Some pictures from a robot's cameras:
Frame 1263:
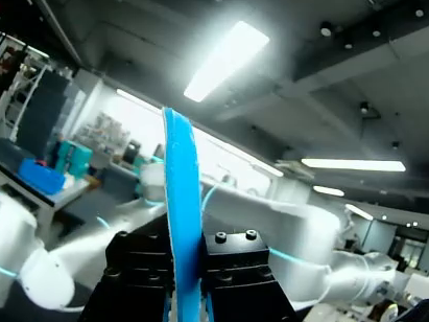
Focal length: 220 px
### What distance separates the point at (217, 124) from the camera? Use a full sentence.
The scene depth at the point at (217, 124) is 4.89 m.

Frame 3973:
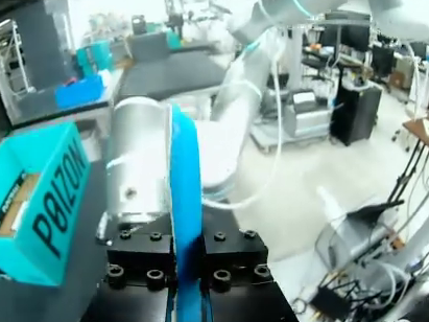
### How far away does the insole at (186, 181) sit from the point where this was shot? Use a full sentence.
Looking through the camera, the insole at (186, 181) is about 0.09 m away.

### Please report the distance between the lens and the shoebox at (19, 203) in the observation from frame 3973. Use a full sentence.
The z-distance from the camera to the shoebox at (19, 203) in the observation from frame 3973 is 0.45 m.

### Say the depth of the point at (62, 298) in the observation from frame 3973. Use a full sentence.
The camera sees the point at (62, 298) in the observation from frame 3973 at a depth of 0.28 m.

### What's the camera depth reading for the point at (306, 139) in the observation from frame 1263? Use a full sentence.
The distance from the camera to the point at (306, 139) in the observation from frame 1263 is 4.30 m.

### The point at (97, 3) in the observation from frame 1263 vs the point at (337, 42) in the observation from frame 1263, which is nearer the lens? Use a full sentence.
Of the two, the point at (97, 3) in the observation from frame 1263 and the point at (337, 42) in the observation from frame 1263, the one nearest the camera is the point at (337, 42) in the observation from frame 1263.

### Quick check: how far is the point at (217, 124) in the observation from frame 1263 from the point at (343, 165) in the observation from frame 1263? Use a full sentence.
The vector from the point at (217, 124) in the observation from frame 1263 to the point at (343, 165) in the observation from frame 1263 has a length of 2.85 m.

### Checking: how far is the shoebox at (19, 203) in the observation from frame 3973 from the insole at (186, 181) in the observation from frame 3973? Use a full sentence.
The direct distance between the shoebox at (19, 203) in the observation from frame 3973 and the insole at (186, 181) in the observation from frame 3973 works out to 0.67 m.

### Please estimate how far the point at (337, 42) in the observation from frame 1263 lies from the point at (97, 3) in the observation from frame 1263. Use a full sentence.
Going straight from the point at (337, 42) in the observation from frame 1263 to the point at (97, 3) in the observation from frame 1263 covers 3.65 m.

